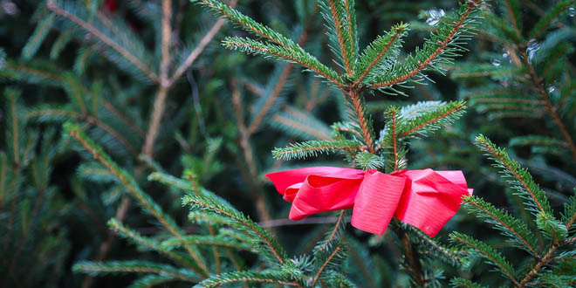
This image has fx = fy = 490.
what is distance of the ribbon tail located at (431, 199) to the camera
0.436 metres
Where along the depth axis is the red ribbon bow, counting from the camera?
0.437 metres
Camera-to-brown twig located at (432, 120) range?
0.451 metres
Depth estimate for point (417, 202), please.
0.435 metres
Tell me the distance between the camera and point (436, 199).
0.437 metres
